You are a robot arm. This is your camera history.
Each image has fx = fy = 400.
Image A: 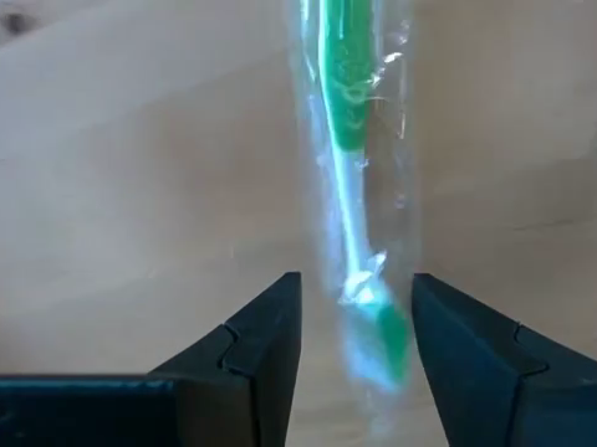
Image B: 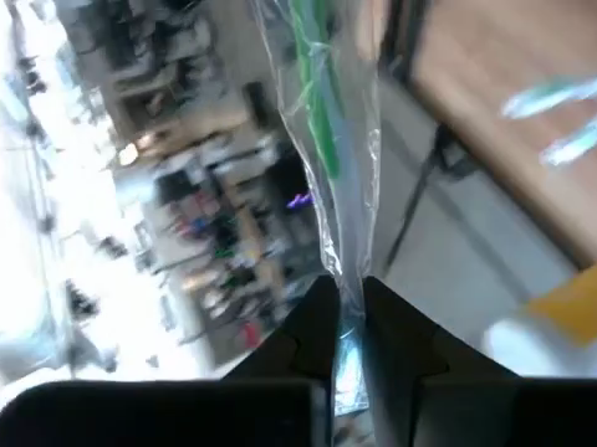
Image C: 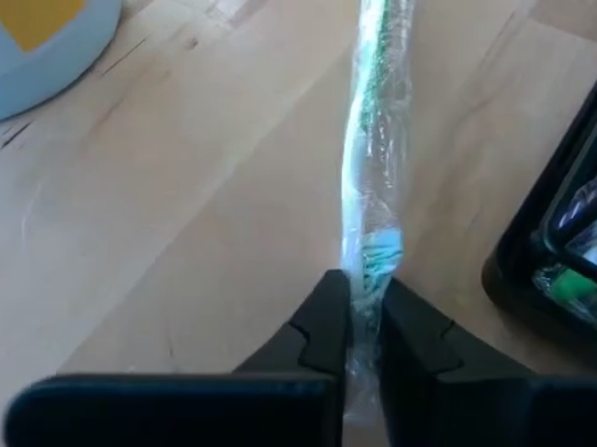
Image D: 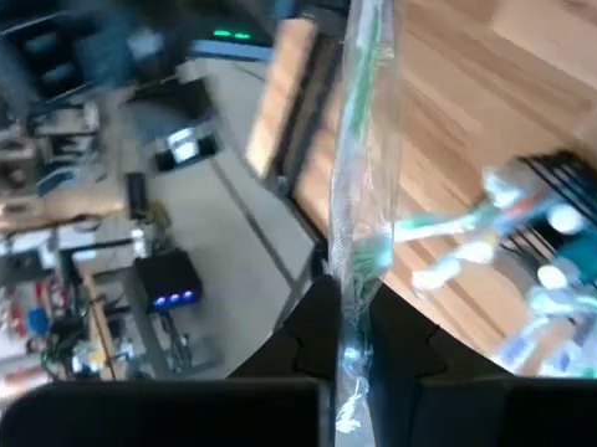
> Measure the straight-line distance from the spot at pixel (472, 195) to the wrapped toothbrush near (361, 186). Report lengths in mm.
426 millimetres
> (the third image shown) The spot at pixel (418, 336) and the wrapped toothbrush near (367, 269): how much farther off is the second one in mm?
29 millimetres
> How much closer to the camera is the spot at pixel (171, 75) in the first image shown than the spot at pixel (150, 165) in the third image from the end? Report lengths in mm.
4315 millimetres
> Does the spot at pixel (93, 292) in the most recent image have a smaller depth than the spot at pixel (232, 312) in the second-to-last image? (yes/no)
no
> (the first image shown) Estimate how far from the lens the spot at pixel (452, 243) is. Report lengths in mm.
105 millimetres
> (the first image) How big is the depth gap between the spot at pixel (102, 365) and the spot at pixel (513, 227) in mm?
35 millimetres
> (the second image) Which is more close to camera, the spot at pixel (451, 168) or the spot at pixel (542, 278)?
the spot at pixel (451, 168)
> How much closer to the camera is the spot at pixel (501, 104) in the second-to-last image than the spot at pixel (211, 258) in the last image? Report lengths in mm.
3546 millimetres
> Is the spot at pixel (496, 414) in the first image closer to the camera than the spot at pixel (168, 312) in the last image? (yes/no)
yes
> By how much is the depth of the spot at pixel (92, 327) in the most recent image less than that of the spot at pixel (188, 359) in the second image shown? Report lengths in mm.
662 millimetres
